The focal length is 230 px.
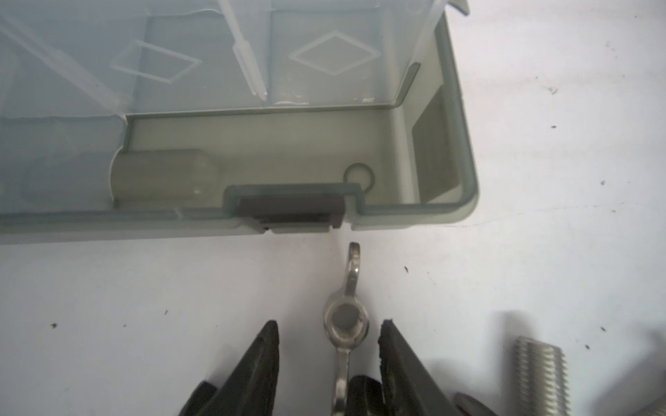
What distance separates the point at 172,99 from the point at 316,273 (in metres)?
0.105

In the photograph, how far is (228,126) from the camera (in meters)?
0.123

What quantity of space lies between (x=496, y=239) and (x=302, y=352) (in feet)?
0.334

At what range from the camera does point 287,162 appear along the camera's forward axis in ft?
0.388

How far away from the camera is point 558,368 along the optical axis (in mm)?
86

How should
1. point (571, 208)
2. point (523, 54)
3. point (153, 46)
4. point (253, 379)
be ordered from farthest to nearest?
1. point (523, 54)
2. point (571, 208)
3. point (153, 46)
4. point (253, 379)

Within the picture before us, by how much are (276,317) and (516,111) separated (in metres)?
0.158

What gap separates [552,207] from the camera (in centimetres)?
11.5

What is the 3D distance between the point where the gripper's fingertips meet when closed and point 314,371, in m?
0.018

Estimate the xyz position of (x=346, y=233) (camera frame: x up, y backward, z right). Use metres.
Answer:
(-0.014, -0.111, 0.008)

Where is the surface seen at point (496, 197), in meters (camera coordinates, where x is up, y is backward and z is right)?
(0.002, -0.116, 0.083)

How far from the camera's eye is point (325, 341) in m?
0.101

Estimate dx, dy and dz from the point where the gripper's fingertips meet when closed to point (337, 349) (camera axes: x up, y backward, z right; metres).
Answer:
(-0.007, -0.004, 0.004)

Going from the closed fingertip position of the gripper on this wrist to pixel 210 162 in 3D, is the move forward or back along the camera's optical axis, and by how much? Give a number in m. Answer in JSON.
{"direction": "forward", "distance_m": 0.024}

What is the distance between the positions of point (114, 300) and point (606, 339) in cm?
21.7

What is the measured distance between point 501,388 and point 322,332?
77mm

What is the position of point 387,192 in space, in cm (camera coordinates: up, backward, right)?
(0.4, -11.5, 2.9)

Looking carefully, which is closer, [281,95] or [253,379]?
[253,379]

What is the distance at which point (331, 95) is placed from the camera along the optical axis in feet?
0.380

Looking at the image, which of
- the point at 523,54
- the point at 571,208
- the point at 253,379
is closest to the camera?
the point at 253,379

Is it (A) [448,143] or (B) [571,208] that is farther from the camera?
(B) [571,208]

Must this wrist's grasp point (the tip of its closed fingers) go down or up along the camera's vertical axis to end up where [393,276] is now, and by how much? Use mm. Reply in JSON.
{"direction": "up", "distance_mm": 19}

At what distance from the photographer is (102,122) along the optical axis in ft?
0.365

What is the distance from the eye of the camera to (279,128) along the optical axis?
0.122 m

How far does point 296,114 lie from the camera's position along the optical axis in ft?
0.407

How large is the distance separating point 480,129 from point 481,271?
2.73 inches

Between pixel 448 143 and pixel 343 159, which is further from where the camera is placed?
pixel 343 159
